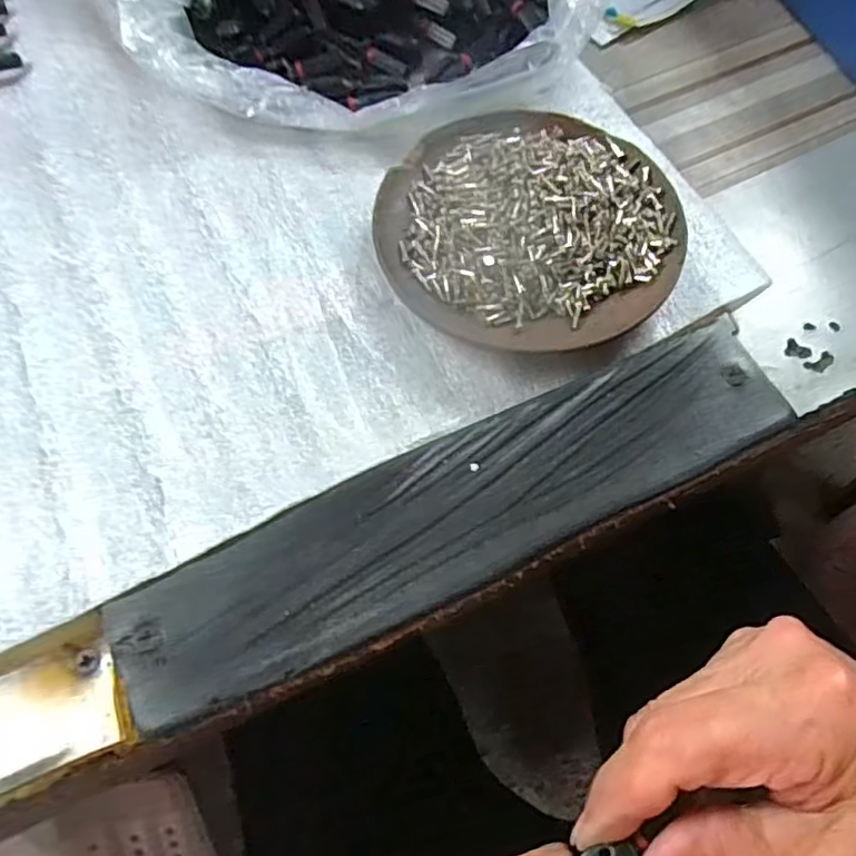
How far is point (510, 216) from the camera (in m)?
0.244
